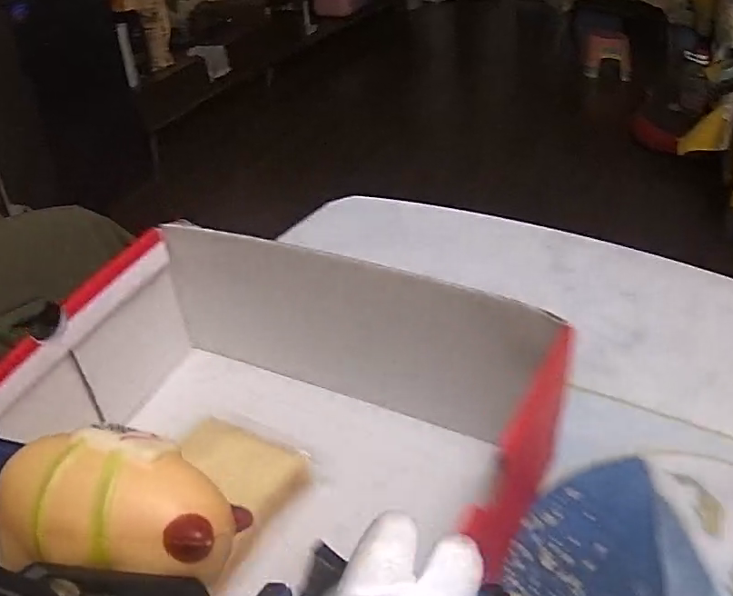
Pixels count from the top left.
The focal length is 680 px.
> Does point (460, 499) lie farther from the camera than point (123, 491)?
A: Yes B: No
A
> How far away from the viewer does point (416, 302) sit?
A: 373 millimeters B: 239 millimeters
A
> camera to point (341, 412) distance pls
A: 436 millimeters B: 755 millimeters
A
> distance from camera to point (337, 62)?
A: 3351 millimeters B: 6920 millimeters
A
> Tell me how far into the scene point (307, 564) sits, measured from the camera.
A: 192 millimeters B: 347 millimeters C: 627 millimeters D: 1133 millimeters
B
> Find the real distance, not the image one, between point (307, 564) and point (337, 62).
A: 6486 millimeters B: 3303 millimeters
B
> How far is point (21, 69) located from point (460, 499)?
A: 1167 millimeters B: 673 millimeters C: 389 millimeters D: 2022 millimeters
D
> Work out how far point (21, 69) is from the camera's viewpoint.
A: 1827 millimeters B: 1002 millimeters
A
